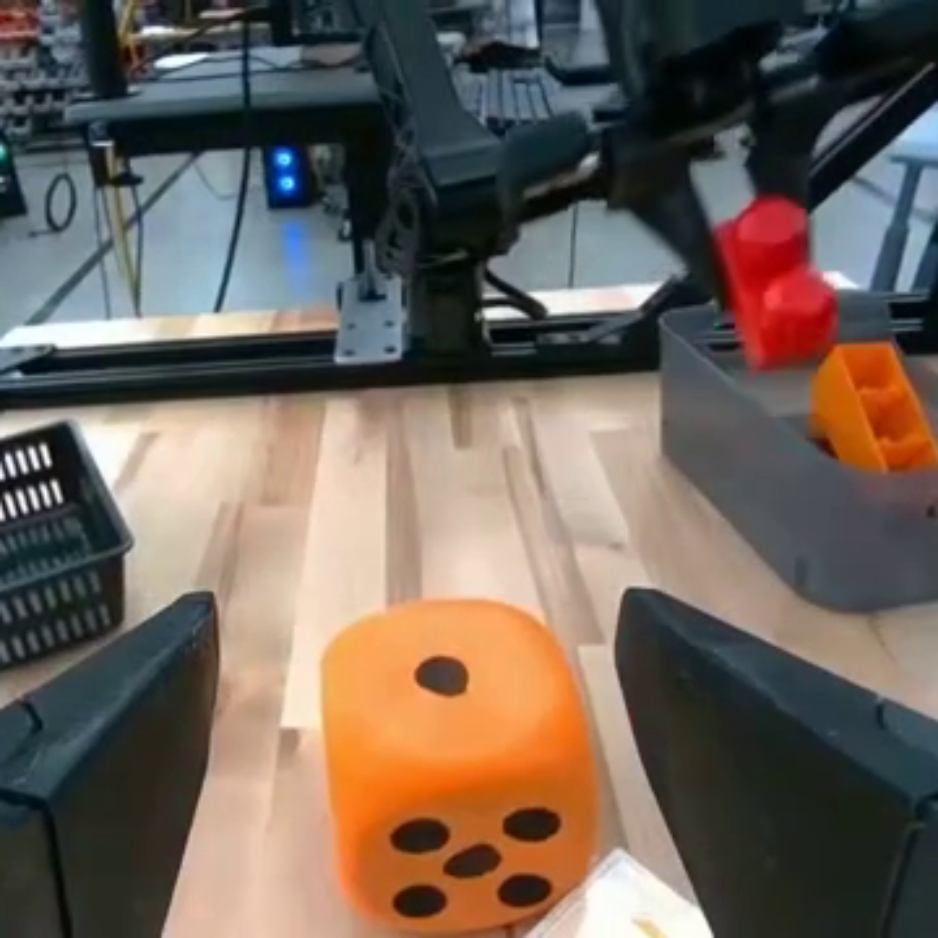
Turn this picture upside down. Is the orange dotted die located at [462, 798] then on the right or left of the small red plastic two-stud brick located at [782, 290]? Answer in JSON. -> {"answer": "right"}
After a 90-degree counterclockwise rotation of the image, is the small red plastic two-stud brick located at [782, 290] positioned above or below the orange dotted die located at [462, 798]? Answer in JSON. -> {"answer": "above"}
